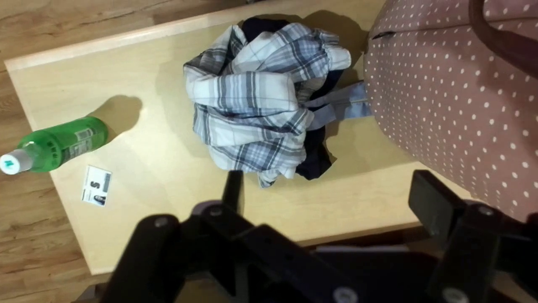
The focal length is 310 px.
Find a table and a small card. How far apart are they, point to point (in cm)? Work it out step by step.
Table: at (124, 216), depth ≈ 68.4 cm
Small card: at (96, 185), depth ≈ 66.5 cm
Gap across the image ≈ 8.7 cm
Depth gap = 68.4 - 66.5 = 1.9 cm
Straight-line distance = √(gap across the image² + depth gap²) = √(8.7² + 1.9²) = 8.9 cm
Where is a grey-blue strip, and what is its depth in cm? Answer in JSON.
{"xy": [347, 101], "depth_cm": 59.7}
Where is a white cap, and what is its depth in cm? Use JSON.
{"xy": [15, 161], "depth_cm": 43.3}
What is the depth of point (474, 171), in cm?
31.0
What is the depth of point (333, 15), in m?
0.560
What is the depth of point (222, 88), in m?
0.450
